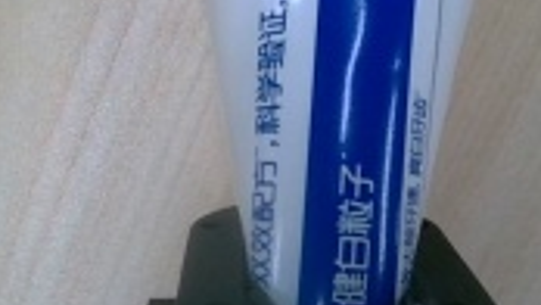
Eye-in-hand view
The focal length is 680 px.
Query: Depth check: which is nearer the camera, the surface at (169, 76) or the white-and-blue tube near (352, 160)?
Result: white-and-blue tube near (352, 160)
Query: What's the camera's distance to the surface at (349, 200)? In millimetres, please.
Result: 81
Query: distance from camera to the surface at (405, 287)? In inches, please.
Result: 3.3
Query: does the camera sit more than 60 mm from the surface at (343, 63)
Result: yes
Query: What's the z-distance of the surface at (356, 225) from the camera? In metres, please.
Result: 0.081
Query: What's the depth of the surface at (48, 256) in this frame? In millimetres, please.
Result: 121
